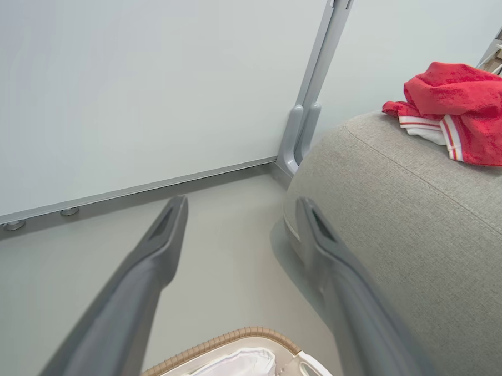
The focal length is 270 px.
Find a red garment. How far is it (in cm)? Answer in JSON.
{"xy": [458, 96], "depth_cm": 32.3}
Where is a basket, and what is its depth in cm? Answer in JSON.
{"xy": [251, 337], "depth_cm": 33.3}
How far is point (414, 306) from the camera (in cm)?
34.0
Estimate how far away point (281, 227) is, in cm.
68.2
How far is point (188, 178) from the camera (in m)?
0.67
